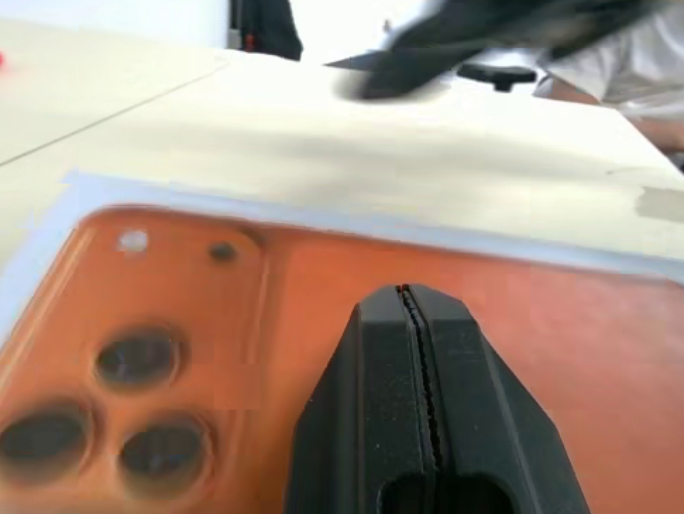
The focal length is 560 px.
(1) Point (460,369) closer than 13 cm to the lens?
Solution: yes
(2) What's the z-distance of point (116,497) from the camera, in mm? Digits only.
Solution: 90
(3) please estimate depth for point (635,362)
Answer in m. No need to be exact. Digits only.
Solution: 0.12
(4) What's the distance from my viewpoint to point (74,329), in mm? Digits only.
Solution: 114
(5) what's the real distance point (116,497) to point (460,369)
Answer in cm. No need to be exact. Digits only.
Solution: 6
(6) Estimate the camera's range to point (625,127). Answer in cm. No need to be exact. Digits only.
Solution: 59
